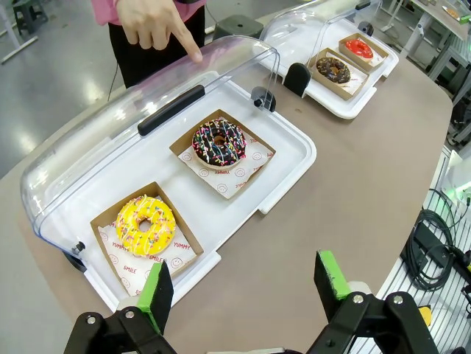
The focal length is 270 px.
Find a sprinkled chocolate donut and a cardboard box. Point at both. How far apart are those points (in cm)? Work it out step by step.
Sprinkled chocolate donut: at (219, 144), depth ≈ 47.5 cm
Cardboard box: at (365, 66), depth ≈ 65.1 cm
Gap across the image ≈ 47.9 cm
Depth gap = 65.1 − 47.5 = 17.6 cm
Straight-line distance = √(gap across the image² + depth gap²) = √(47.9² + 17.6²) = 51.0 cm
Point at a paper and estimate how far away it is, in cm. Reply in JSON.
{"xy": [228, 181], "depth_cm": 46.5}
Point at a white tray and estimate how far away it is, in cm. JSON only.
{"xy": [143, 161], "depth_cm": 46.6}
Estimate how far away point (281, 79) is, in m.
0.603
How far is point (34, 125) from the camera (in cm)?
152.2
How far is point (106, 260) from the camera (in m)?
0.372
